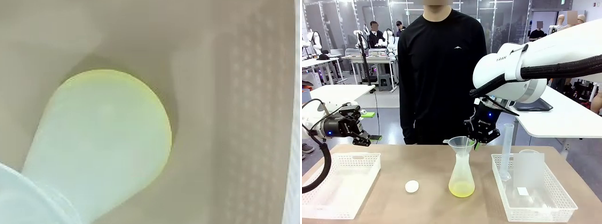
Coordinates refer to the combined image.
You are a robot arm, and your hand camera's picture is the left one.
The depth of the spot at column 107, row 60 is 32.2 cm.
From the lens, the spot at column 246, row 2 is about 29.8 cm away.
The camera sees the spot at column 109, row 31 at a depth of 31.6 cm.
